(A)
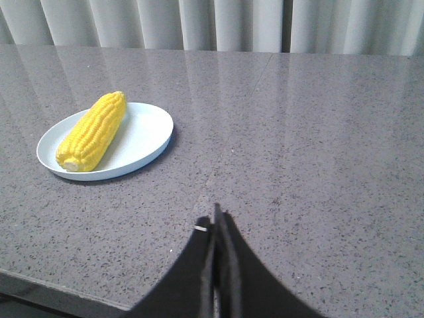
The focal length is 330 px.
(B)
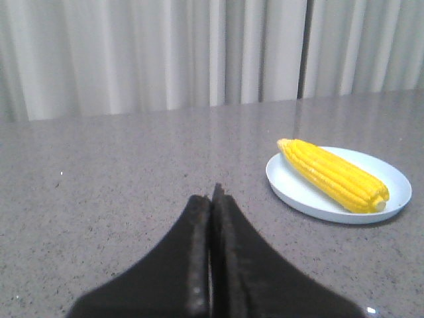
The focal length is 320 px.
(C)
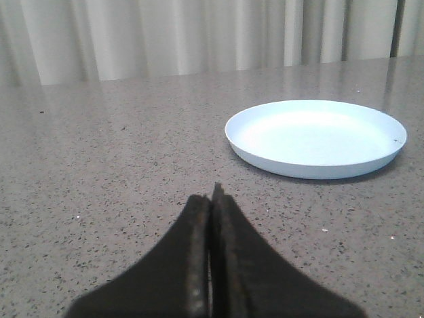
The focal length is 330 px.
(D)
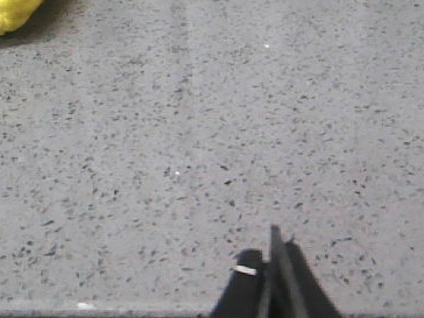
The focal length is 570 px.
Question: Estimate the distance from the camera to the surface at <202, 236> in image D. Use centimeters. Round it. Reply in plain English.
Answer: 19 centimetres.

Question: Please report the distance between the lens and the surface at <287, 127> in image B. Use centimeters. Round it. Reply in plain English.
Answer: 67 centimetres or so.

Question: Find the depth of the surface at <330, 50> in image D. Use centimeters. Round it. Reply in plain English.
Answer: It's roughly 29 centimetres from the lens.

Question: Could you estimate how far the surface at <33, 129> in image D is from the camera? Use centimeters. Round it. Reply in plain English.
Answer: Roughly 24 centimetres.

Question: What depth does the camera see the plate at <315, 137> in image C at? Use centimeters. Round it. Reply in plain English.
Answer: Roughly 38 centimetres.

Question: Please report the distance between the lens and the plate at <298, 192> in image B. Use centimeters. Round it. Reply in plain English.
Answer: 43 centimetres, roughly.

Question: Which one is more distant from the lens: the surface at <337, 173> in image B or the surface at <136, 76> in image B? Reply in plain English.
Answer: The more distant is the surface at <136, 76> in image B.

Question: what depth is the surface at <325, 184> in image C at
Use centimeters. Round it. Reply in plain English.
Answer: Maybe 29 centimetres.

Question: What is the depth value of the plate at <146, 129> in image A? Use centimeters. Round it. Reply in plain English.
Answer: It's about 49 centimetres away.

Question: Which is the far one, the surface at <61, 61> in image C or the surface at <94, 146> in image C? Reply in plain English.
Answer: The surface at <61, 61> in image C is further.

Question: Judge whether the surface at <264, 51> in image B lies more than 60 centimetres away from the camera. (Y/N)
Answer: Y

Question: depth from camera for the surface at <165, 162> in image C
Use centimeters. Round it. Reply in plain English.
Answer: It's roughly 35 centimetres from the lens.

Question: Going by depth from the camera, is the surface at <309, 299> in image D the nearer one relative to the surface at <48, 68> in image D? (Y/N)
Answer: Y

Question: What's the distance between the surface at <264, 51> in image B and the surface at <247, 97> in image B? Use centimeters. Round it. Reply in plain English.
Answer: Looks like 12 centimetres.

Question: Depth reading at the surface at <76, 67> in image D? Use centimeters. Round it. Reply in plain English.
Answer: Roughly 28 centimetres.

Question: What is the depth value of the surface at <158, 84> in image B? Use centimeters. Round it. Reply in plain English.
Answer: The surface at <158, 84> in image B sits about 79 centimetres away.

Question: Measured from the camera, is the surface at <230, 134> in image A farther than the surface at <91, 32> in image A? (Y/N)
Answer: N

